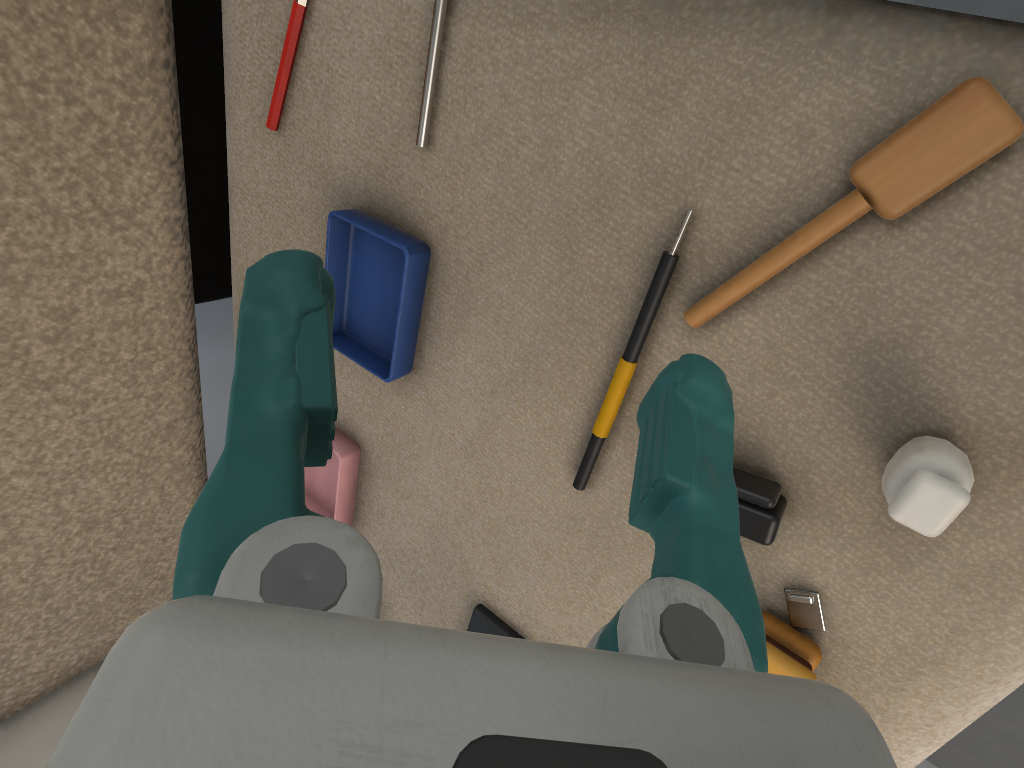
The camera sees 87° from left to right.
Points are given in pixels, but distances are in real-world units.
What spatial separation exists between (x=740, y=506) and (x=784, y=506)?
0.03 metres

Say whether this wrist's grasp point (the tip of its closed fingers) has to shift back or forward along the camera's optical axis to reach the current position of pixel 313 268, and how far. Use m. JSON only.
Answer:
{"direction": "back", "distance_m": 0.022}

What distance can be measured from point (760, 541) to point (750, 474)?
0.127 ft

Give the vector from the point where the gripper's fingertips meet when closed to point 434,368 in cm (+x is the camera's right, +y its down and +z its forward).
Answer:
(-6.3, -0.4, 33.1)

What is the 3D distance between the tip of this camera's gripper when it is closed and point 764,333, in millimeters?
226

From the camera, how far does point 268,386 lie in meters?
0.08

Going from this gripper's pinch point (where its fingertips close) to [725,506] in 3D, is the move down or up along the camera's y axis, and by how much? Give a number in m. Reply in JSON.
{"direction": "down", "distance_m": 0.031}

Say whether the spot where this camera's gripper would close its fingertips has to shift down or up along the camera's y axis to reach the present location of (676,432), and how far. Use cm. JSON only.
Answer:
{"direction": "down", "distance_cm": 1.9}

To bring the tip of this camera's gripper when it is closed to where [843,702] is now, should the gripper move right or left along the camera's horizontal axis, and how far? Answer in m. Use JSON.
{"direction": "right", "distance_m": 0.036}

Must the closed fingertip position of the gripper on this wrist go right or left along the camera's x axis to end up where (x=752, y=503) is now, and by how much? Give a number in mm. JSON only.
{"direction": "right", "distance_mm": 139}

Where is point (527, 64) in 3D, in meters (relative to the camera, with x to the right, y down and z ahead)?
(0.009, -0.194, 0.325)

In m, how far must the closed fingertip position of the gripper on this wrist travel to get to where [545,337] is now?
0.26

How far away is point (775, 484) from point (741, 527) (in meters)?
0.03

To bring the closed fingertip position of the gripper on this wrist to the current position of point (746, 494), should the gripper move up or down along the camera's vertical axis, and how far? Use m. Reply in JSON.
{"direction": "down", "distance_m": 0.072}

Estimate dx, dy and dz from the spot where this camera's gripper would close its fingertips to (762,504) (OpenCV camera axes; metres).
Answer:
(0.142, 0.077, 0.176)

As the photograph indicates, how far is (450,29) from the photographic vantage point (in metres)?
0.35

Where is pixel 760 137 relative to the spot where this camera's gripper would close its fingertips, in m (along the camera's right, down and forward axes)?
(0.127, -0.114, 0.147)

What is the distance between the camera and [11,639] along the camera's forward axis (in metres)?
0.62

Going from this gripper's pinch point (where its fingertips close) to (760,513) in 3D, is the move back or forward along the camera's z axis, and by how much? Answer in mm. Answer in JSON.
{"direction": "forward", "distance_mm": 176}

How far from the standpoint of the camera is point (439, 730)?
0.04 meters
